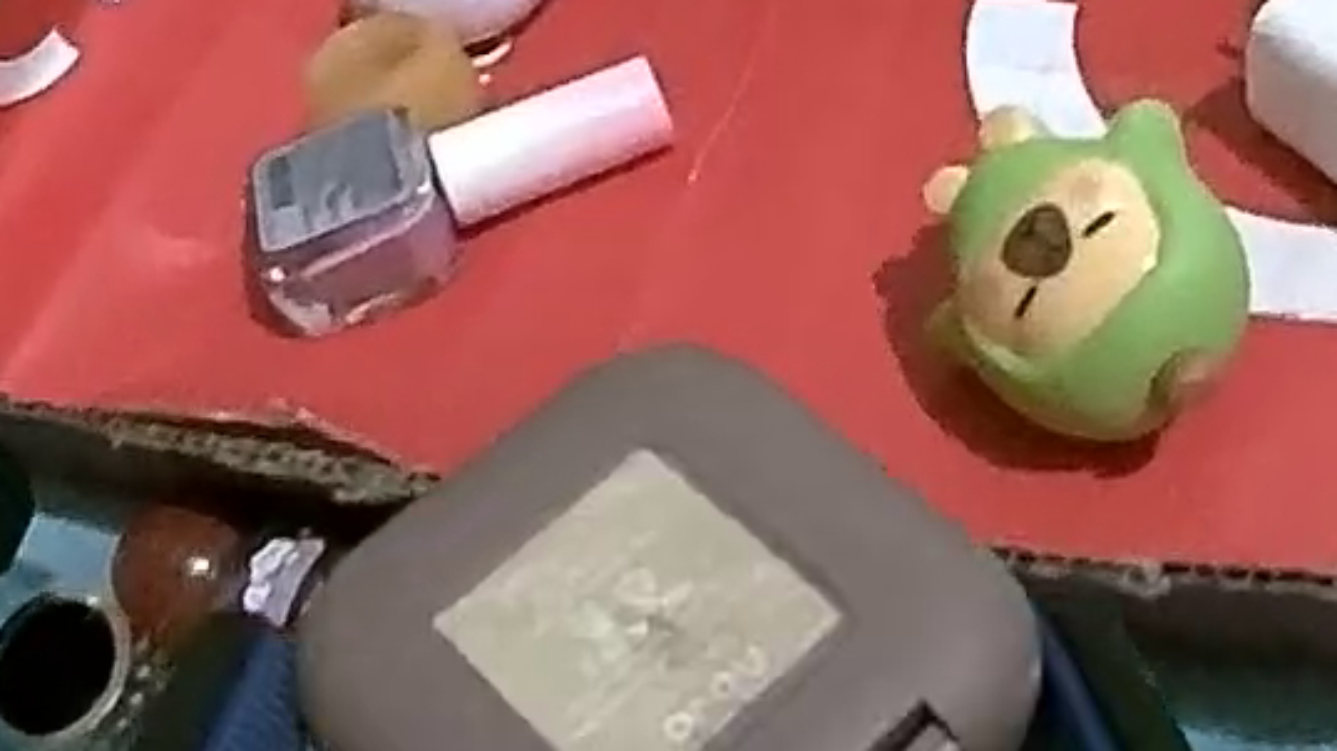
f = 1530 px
> If you swept your gaze across the photo from one side edge to the other, which edge, right or left, should you start from to reach the green toy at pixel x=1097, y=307 as early as possible?
right
> Is the horizontal gap from the green toy to the left edge bigger than half the image width?
yes
